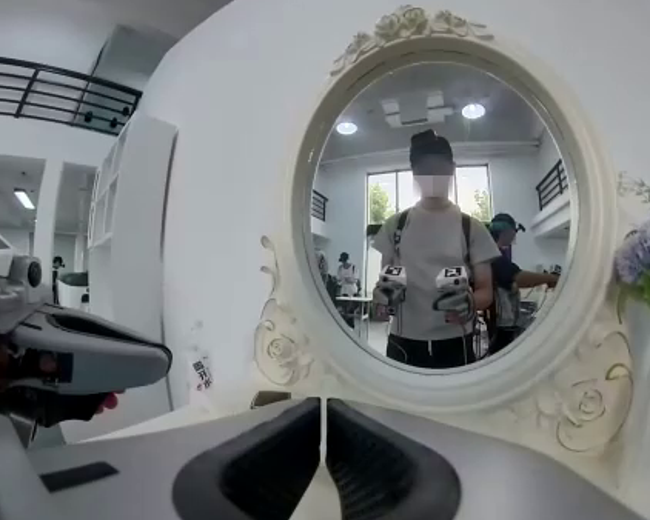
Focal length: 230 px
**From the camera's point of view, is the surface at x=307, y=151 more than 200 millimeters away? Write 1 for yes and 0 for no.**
1

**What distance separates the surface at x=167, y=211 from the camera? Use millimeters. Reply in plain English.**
The camera is separated from the surface at x=167, y=211 by 1014 millimeters.

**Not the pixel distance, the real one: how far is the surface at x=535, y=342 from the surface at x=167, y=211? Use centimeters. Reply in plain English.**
The straight-line distance between the surface at x=535, y=342 and the surface at x=167, y=211 is 134.9 centimeters.

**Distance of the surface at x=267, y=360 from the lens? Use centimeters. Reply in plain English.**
Seen from the camera, the surface at x=267, y=360 lies at a depth of 44.2 centimeters.

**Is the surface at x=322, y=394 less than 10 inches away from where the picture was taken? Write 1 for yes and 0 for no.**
0

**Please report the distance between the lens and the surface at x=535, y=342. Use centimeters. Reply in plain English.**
Relative to the camera, the surface at x=535, y=342 sits at a depth of 22.1 centimeters.

